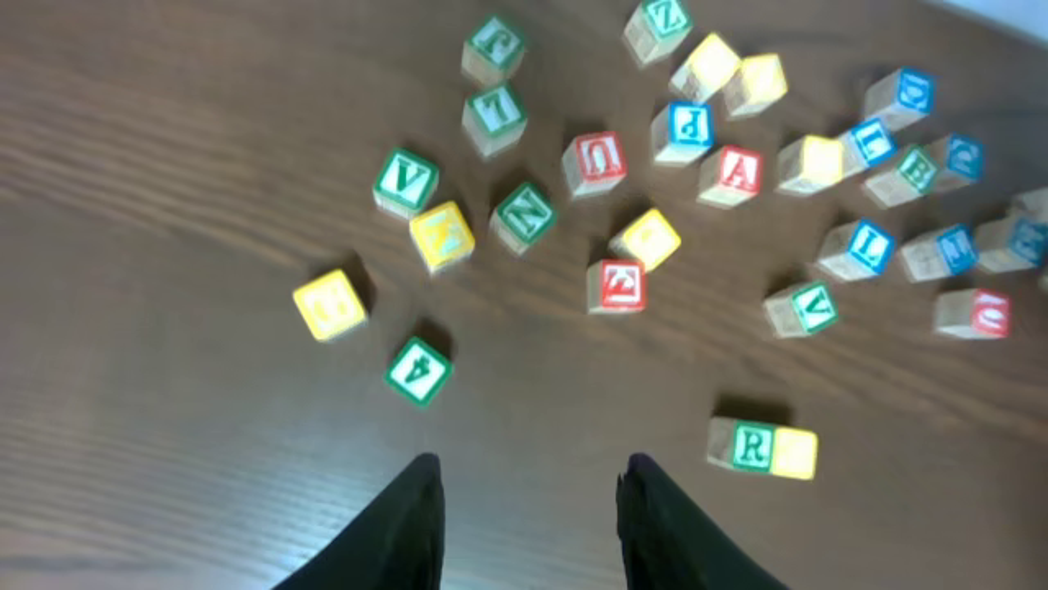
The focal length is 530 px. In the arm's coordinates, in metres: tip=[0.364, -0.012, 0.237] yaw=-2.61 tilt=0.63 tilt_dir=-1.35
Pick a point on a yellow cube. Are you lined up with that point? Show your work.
Yellow cube: pixel (793, 454)
Going straight down, the gripper lands at: (441, 401)
Offset right in the picture ≈ 0.225 m
Offset up in the picture ≈ -0.034 m
Picture right, in the arm's axes = (cos(yaw), sin(yaw)) = (cos(-2.61), sin(-2.61)) = (-0.862, -0.507)
Picture up, in the arm's axes = (-sin(yaw), cos(yaw)) = (0.507, -0.862)
Move = offset right × picture right + offset up × picture up = 0.225 × (-0.862, -0.507) + (-0.034) × (0.507, -0.862) = (-0.211, -0.085) m
Target = tip + move = (0.364, -0.012) + (-0.211, -0.085) = (0.153, -0.097) m
Length of the move = √((-0.211)² + (-0.085)²) = 0.227 m
Lined up (within 0.02 m)? 0.227 ≥ 0.02, so no
